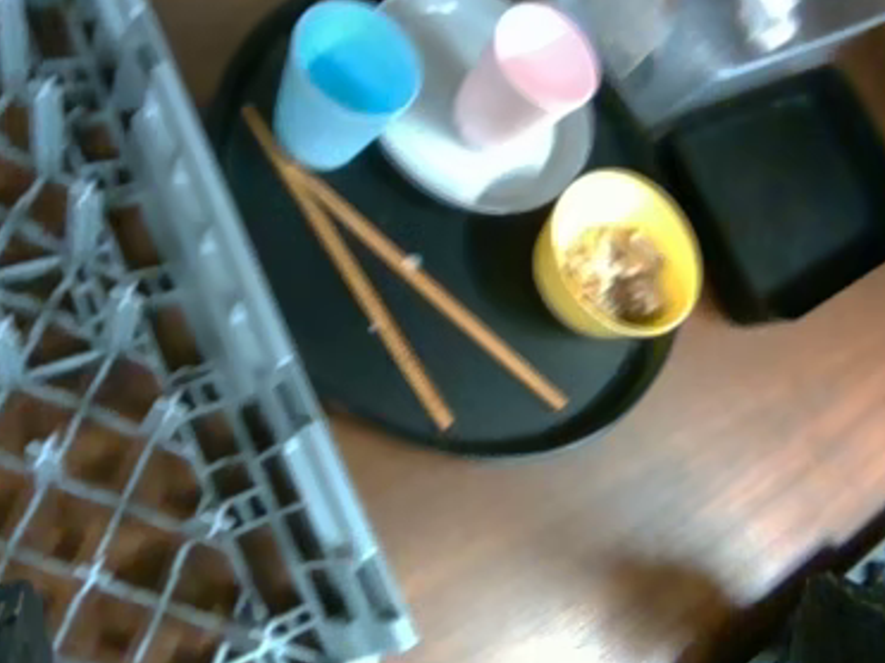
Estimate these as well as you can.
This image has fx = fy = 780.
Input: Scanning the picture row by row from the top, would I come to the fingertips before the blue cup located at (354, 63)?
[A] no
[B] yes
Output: [A]
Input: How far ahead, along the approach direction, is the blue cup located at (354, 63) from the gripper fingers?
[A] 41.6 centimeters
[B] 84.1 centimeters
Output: [A]
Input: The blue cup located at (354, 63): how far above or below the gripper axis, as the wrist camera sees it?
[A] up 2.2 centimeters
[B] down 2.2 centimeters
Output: [A]
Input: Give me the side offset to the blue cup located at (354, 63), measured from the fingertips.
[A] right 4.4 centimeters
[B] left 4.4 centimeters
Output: [B]
